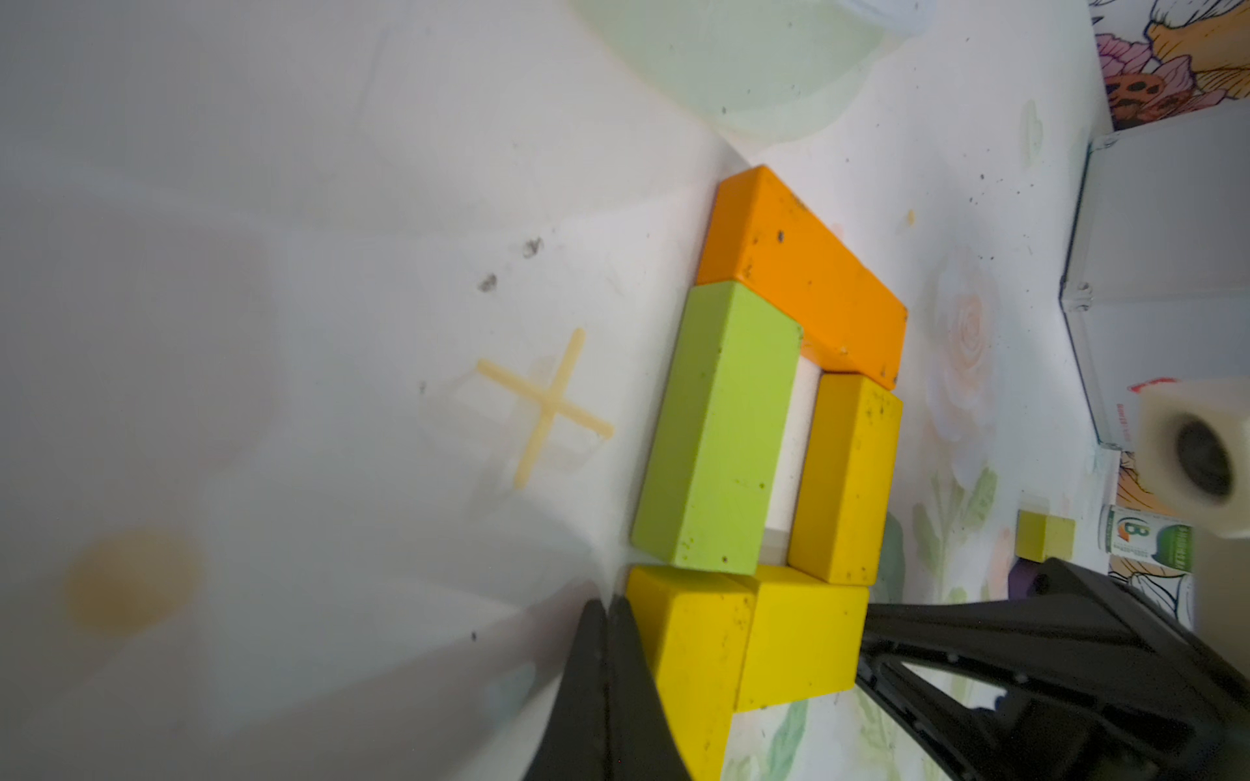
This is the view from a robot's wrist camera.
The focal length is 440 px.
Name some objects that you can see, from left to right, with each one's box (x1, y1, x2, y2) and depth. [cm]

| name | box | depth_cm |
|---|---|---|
| green wooden block | [632, 281, 801, 575] | 9.5 |
| orange wooden block | [696, 166, 908, 389] | 10.4 |

